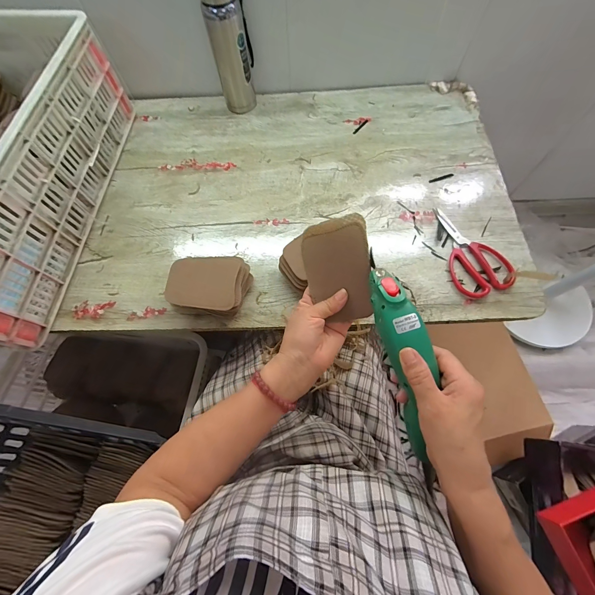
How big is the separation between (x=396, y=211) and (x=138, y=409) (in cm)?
81.2

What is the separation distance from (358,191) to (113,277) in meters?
0.512

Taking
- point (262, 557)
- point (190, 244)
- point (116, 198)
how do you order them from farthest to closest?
1. point (116, 198)
2. point (190, 244)
3. point (262, 557)

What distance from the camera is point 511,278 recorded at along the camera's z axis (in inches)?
19.44

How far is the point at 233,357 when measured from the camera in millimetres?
541

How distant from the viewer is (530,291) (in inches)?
19.36

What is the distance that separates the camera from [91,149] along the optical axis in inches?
22.87

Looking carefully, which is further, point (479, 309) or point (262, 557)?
point (479, 309)

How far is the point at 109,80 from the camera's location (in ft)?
2.018

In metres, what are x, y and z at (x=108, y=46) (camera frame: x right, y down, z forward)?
(-0.430, -0.571, 0.647)

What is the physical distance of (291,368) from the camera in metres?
0.326

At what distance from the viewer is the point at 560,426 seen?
86.1 cm

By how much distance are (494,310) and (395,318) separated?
31.3cm

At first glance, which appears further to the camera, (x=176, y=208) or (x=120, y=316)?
(x=176, y=208)

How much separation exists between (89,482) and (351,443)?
0.544m

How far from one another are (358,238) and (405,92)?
2.000 ft

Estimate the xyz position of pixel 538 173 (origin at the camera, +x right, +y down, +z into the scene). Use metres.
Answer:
(0.853, -0.440, 1.008)

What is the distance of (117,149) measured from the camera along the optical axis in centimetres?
64.8

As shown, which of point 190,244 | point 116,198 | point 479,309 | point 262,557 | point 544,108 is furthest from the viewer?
point 544,108

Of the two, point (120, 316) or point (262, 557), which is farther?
point (120, 316)

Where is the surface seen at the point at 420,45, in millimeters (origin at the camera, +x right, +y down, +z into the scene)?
(288, -589, 665)

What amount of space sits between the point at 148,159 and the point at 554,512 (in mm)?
1161

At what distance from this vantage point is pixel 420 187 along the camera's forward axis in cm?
59.1
